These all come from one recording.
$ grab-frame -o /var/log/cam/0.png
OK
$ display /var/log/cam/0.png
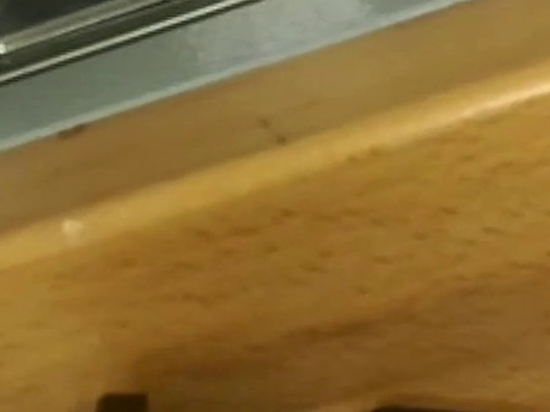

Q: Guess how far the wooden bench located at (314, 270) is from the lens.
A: 6.0 in.
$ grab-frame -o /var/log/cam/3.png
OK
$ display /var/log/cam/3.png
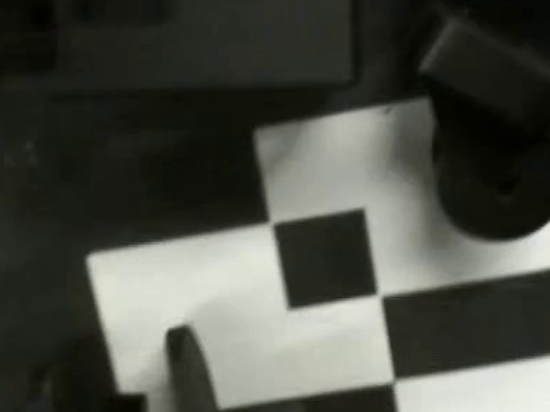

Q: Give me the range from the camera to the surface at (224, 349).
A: 9.2 in.
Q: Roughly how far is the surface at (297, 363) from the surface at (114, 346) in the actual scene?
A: 1.6 in.
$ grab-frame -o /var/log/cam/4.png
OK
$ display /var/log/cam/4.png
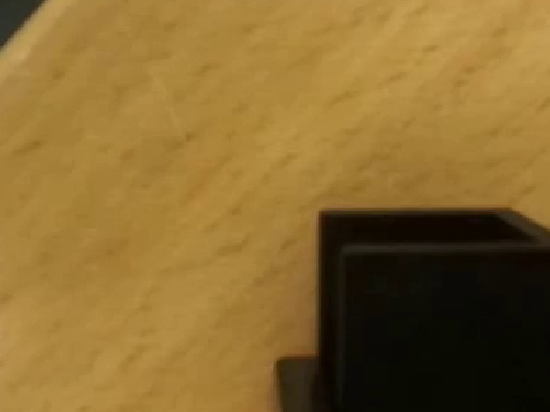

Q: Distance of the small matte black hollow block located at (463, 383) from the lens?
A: 5.4 in.
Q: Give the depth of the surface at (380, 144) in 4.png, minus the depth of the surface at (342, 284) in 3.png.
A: -2.6 in.
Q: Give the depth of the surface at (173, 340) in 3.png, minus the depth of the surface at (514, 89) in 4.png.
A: 2.4 in.
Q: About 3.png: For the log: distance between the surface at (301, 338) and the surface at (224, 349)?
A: 0.7 in.
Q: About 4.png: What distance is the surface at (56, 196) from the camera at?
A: 6.5 in.
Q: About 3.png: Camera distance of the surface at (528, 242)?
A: 9.1 in.
